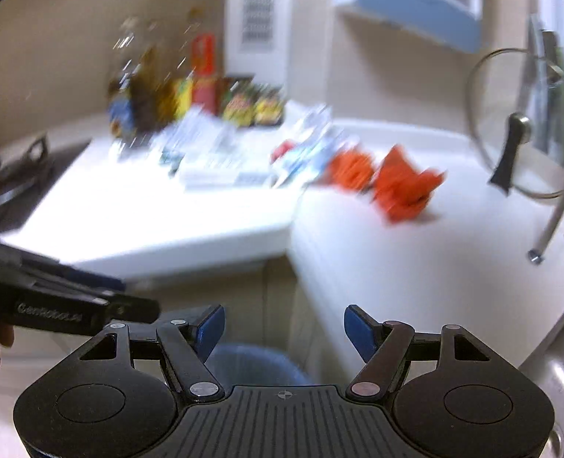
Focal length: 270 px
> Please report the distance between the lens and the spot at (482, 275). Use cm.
24.0 cm
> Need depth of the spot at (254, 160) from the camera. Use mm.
357 mm
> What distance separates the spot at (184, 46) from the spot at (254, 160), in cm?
35.5 cm
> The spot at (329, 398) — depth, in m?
0.053 m
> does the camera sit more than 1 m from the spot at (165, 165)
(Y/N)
N
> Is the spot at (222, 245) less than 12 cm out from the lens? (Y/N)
N
